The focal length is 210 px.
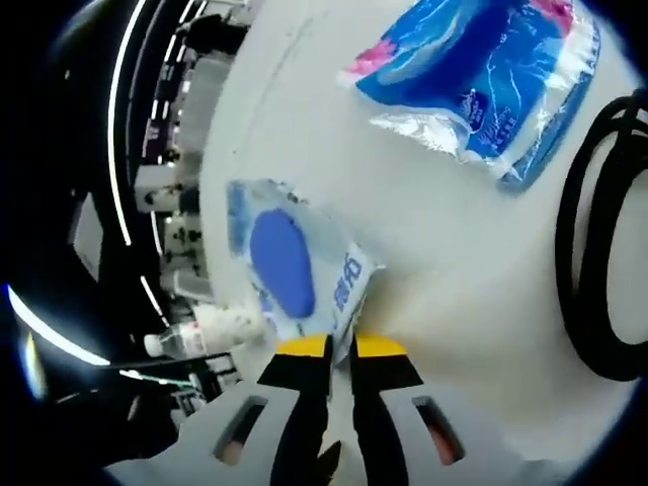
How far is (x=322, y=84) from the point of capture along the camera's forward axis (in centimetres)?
13.3

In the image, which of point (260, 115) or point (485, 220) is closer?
point (485, 220)

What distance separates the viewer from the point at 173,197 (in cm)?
263.5

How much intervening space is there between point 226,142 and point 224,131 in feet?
0.199

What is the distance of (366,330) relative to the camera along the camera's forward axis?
114 mm

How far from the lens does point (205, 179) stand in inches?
25.41

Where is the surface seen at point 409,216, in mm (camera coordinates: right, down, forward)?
(34, -9, 92)

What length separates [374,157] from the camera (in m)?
0.105

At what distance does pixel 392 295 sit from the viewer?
100mm

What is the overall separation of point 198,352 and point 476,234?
334 mm

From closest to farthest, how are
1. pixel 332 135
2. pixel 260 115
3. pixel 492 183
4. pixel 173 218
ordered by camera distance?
pixel 492 183 < pixel 332 135 < pixel 260 115 < pixel 173 218

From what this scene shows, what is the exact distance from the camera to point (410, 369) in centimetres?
6.9

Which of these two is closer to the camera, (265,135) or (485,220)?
(485,220)

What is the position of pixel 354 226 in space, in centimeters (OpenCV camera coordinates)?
(1.1, -0.6, 11.8)

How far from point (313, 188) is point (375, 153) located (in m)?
0.056

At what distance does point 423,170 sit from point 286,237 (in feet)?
0.349

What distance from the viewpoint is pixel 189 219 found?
348.2 centimetres
